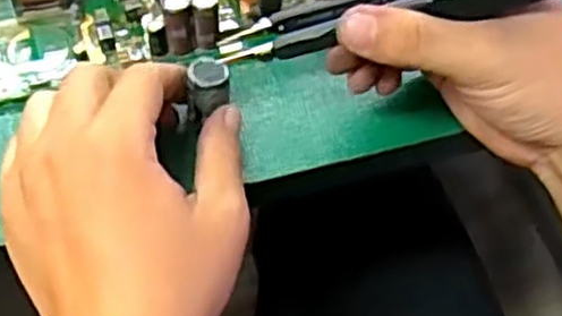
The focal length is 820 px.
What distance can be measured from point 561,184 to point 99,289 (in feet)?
0.64

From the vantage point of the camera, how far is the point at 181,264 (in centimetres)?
29.9

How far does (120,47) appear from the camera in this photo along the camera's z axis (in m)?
0.39

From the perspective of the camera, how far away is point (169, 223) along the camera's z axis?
300 mm

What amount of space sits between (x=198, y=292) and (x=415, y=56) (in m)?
0.12

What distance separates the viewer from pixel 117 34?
40.2 cm

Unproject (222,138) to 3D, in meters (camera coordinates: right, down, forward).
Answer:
(-0.024, -0.008, 0.345)

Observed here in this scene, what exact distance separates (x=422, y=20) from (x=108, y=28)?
0.516 feet

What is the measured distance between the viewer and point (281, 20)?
0.35m

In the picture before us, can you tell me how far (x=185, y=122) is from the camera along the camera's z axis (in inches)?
14.48

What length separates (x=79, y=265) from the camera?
29.8 centimetres

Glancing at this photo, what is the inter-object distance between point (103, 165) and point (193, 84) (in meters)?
0.07

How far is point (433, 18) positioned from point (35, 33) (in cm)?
19.5

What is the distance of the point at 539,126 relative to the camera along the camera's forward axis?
32.3cm

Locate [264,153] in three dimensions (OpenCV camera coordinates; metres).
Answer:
(-0.007, -0.002, 0.368)

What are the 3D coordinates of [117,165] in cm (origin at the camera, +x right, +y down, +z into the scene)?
(-5.8, 0.3, 29.8)

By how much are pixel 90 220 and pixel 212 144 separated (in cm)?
6.5

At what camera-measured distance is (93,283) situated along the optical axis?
295mm

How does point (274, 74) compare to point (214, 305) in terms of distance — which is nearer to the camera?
point (214, 305)
